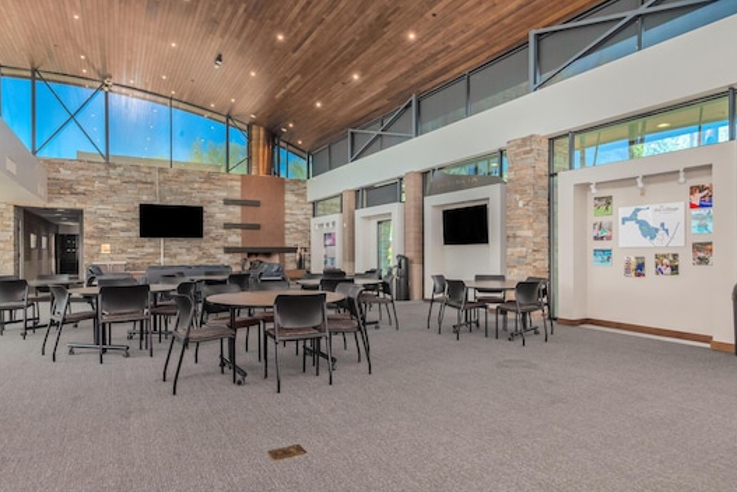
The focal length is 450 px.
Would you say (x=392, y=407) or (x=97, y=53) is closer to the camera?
(x=392, y=407)

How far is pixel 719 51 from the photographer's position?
557 centimetres

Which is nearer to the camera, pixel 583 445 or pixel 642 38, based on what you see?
pixel 583 445

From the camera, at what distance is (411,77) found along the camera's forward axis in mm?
10157

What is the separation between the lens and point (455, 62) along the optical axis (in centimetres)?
929

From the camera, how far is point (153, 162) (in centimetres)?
1441

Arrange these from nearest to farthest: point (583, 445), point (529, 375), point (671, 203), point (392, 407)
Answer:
point (583, 445)
point (392, 407)
point (529, 375)
point (671, 203)

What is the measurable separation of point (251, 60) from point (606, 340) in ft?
29.2

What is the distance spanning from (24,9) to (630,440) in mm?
11869

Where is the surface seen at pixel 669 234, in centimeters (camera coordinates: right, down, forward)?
(427, -17, 635)

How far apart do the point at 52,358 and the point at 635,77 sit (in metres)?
8.41

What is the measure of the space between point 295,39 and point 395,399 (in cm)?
748

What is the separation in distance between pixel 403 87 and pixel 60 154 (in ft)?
33.4

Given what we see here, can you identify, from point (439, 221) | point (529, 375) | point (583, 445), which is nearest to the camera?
point (583, 445)

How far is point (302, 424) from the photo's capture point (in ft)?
10.3

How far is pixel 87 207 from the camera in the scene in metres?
13.5

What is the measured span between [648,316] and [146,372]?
6.72 m

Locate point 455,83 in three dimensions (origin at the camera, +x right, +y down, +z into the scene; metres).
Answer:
(1.95, -3.65, 10.12)

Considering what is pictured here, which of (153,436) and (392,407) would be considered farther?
(392,407)

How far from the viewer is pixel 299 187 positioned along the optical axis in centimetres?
1651

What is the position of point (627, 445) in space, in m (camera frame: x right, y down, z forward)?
(1.60, 1.24, 2.75)

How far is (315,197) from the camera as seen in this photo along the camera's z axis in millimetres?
16136

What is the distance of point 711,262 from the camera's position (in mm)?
5853
